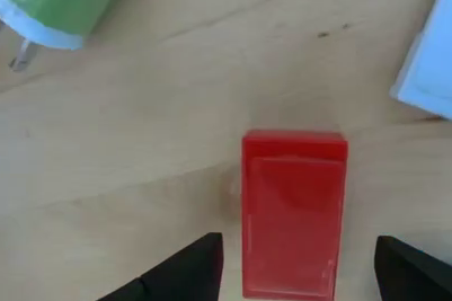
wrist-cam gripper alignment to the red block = 0.2 centimeters to the left and 0.9 centimeters up.
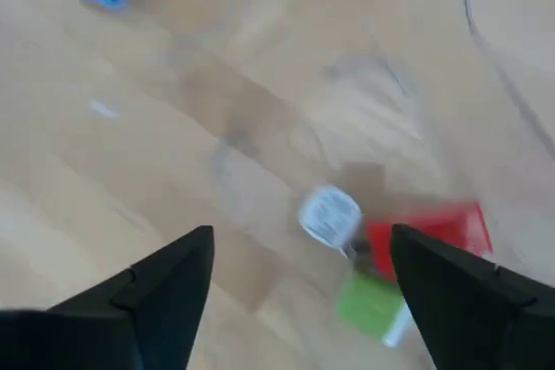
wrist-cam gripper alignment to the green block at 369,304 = 4.1 centimeters to the right and 7.2 centimeters down.
